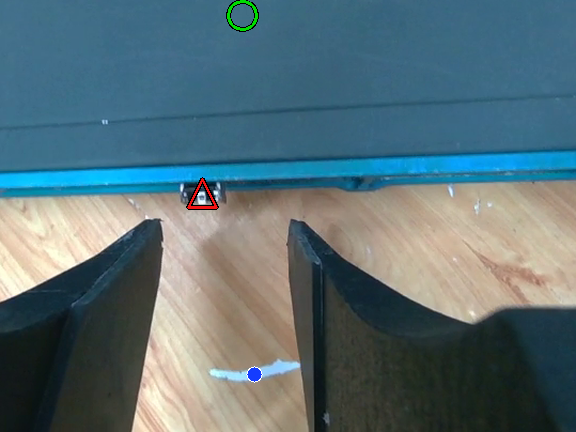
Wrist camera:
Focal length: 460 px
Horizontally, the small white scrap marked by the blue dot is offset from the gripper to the right.
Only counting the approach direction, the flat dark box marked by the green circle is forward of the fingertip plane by 5 cm.
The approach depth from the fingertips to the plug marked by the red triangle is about 1 cm.
